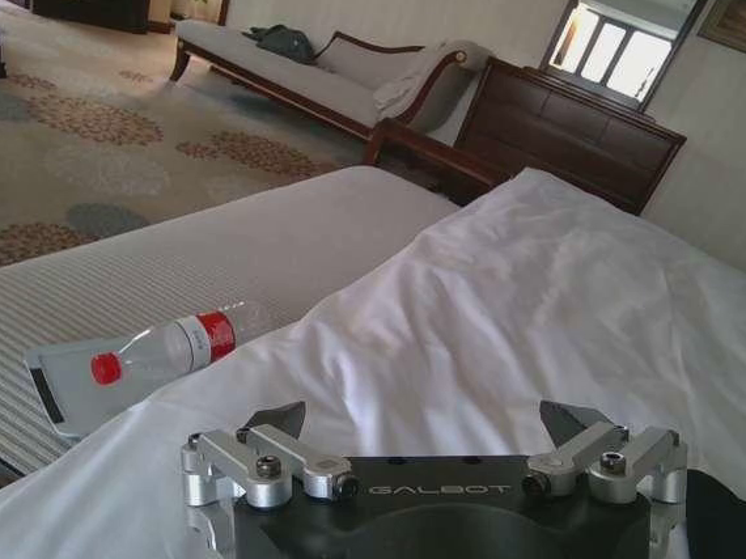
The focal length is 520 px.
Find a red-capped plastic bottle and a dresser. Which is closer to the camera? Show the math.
Red-capped plastic bottle: at (177, 348), depth ≈ 57.4 cm
Dresser: at (529, 119), depth ≈ 293.2 cm
Comparison: 57.4 < 293.2
Answer: red-capped plastic bottle
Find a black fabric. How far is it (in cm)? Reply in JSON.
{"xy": [284, 41], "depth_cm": 338.9}
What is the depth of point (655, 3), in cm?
289.9
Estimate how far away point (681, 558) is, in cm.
39.5
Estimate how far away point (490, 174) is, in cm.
163.5
